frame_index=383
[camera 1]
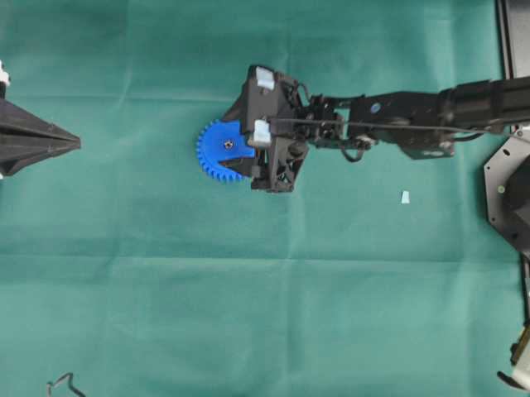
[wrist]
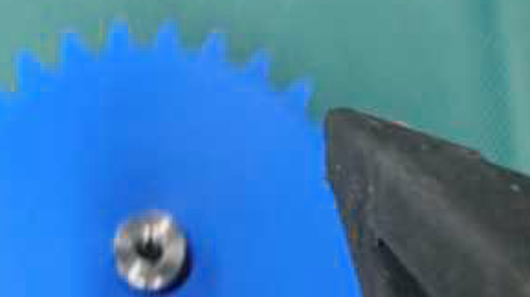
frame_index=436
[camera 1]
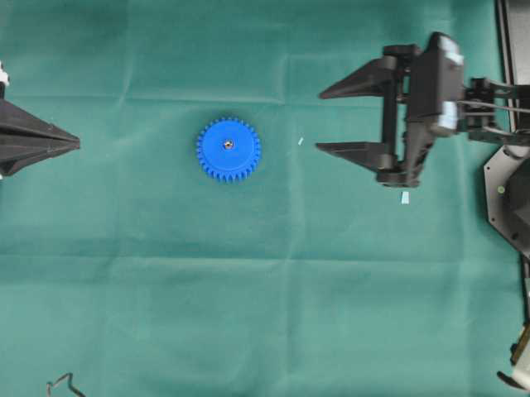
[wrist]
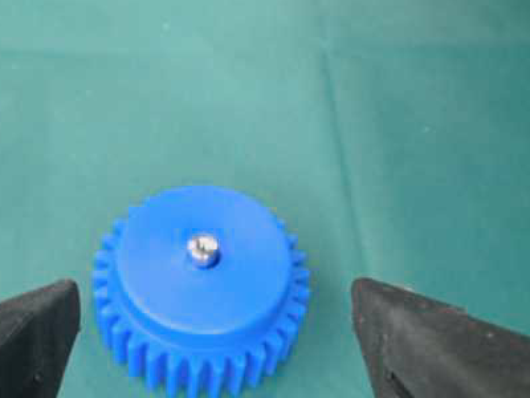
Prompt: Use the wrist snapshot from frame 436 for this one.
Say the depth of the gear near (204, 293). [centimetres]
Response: roughly 34 centimeters

